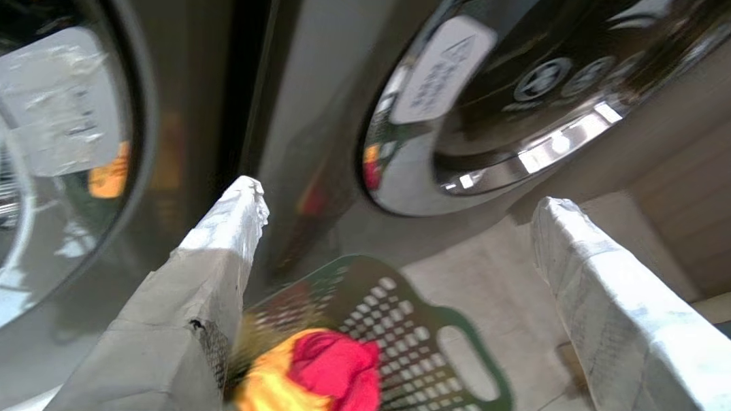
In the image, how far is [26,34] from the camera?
183 mm

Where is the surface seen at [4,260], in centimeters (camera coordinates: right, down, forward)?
(-24.1, 3.7, 28.6)

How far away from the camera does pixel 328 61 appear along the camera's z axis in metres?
0.283

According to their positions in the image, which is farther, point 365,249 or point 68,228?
point 365,249

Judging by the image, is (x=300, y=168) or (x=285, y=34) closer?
(x=285, y=34)

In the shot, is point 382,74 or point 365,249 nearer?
point 382,74

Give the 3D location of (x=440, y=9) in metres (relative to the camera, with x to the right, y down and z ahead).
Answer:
(0.045, -0.118, 0.272)

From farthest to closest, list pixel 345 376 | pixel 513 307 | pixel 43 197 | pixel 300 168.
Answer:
pixel 513 307, pixel 345 376, pixel 300 168, pixel 43 197

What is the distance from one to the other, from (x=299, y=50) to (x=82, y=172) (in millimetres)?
151

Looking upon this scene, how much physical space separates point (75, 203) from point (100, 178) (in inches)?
0.99

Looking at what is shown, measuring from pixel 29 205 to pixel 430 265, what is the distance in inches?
30.58

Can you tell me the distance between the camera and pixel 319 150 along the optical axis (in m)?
0.367

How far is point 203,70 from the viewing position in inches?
10.73

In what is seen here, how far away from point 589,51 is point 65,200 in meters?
0.463

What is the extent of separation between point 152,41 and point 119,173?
99 mm

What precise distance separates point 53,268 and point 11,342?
0.500ft

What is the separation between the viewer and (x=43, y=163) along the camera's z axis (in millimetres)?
239

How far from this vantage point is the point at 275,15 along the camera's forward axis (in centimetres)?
25.5

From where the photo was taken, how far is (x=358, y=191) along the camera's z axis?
1.504ft

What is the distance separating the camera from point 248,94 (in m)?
0.307

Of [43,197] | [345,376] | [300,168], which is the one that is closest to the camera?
[43,197]

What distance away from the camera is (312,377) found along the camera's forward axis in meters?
0.598

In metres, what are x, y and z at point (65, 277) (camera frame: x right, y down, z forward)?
(-0.238, 0.057, 0.340)
